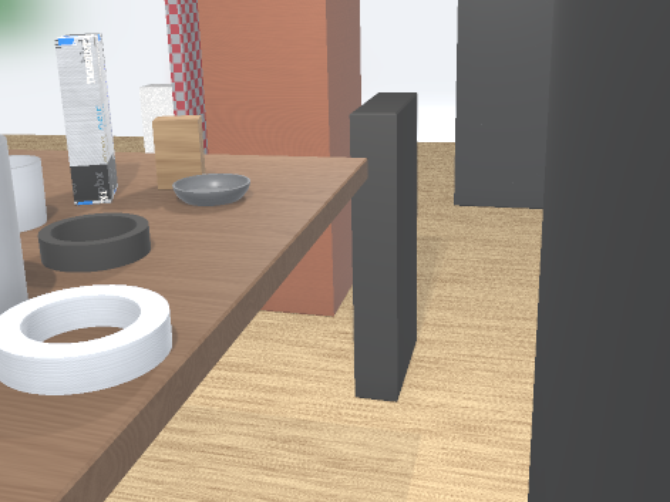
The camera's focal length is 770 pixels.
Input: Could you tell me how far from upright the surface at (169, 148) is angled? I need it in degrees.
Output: 0
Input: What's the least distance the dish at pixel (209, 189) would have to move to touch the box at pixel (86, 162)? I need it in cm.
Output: 7
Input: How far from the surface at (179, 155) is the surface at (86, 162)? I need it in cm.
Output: 11
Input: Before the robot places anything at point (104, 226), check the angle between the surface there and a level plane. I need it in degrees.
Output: 90
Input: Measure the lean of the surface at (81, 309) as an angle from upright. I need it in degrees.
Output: 0
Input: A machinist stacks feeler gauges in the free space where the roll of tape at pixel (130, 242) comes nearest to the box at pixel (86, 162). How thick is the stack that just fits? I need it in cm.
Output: 13
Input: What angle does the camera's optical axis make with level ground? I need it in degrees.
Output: 19
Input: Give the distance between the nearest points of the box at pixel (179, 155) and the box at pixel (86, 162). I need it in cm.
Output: 5
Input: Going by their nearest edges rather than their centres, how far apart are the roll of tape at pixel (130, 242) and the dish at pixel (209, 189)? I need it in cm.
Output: 10
